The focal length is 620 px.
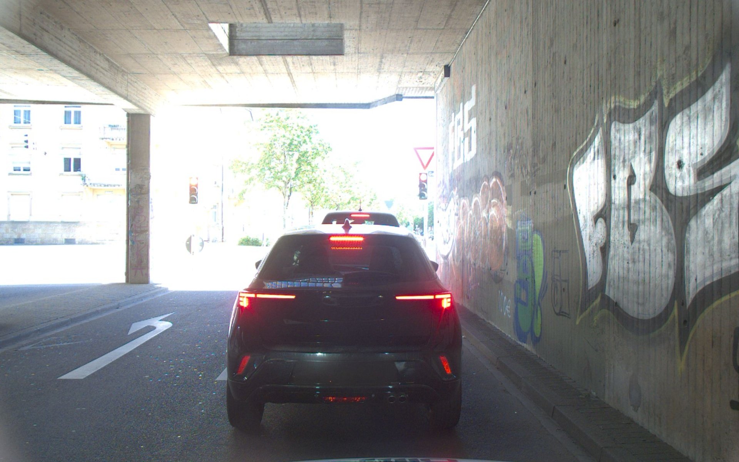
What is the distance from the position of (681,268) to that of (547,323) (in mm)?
2981

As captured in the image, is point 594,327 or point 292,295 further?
point 594,327

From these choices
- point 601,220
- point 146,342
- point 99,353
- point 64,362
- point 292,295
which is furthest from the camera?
point 146,342

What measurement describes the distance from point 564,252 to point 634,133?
1.86 meters

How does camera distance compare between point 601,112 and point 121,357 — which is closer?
point 601,112

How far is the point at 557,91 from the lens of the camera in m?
6.69

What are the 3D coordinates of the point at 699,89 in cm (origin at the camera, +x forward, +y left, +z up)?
(398, -207, 84)

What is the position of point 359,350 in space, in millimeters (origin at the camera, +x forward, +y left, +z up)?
(4253, 110, -802)

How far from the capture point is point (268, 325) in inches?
170

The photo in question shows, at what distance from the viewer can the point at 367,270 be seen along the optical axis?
14.4 feet

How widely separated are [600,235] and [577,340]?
1.15 metres

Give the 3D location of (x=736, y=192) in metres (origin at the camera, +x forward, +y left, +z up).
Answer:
(3.59, -2.09, 0.19)

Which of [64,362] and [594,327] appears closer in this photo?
[594,327]

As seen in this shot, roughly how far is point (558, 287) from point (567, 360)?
74cm

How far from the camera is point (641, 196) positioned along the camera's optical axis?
4741mm

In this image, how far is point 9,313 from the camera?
10043 millimetres

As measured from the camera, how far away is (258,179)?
56.8 meters

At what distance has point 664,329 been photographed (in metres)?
4.40

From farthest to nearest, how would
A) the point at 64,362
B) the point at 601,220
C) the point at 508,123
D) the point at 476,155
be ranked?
the point at 476,155
the point at 508,123
the point at 64,362
the point at 601,220

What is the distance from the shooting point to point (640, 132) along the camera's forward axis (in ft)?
15.7

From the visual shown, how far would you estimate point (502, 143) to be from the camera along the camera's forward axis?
908cm

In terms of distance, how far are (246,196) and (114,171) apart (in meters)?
20.0

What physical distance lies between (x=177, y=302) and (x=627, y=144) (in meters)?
9.85
